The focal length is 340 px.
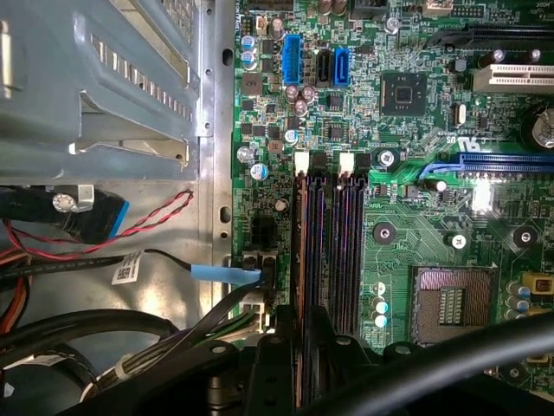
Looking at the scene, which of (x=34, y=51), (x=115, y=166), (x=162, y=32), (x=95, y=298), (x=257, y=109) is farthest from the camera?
(x=95, y=298)

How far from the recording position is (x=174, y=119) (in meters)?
0.14

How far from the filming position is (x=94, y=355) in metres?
0.20

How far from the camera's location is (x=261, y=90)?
17.2 centimetres

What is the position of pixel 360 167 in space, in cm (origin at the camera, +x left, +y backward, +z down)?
(-3.9, -15.9, -2.0)

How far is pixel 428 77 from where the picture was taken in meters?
0.17

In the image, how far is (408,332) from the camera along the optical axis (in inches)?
7.25

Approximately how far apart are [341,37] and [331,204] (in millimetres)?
84

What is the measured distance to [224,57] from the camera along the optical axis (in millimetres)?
183

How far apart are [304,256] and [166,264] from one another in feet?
0.26

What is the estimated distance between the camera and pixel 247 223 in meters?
0.18

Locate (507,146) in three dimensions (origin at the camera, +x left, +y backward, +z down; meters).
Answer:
(-0.119, -0.175, -0.033)

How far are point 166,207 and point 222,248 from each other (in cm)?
3.8

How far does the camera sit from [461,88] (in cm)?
17.3

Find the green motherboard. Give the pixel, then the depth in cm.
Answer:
(415, 217), 17.9 cm

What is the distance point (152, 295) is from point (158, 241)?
0.104 feet

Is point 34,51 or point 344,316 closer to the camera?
point 34,51

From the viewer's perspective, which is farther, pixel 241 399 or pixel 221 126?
pixel 221 126
